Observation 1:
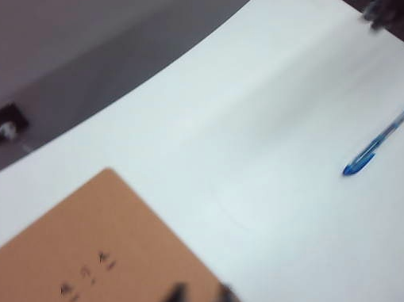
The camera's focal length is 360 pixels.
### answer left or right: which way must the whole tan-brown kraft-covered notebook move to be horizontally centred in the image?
Right.

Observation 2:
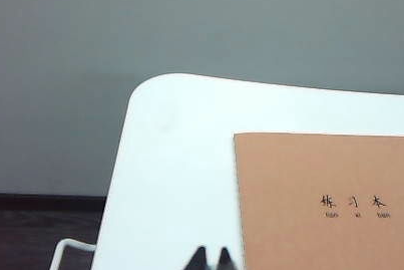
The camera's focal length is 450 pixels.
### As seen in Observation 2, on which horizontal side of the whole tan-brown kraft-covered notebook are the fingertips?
Left.

